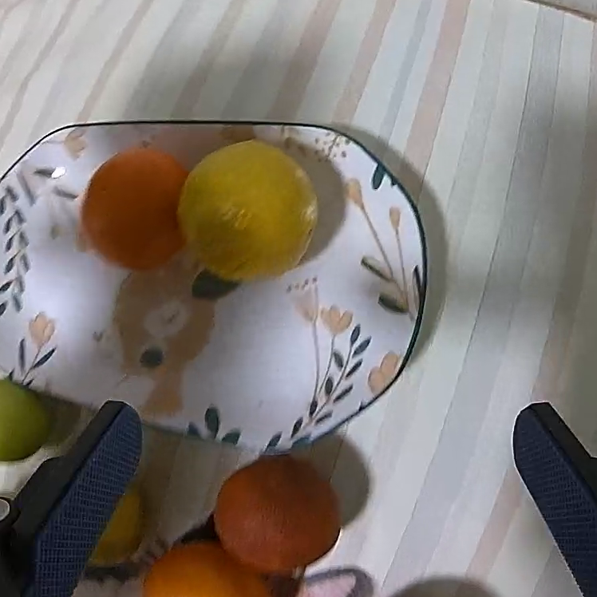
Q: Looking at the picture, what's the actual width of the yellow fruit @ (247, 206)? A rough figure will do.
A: About 6 cm
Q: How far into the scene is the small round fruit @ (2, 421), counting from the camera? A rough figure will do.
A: About 22 cm
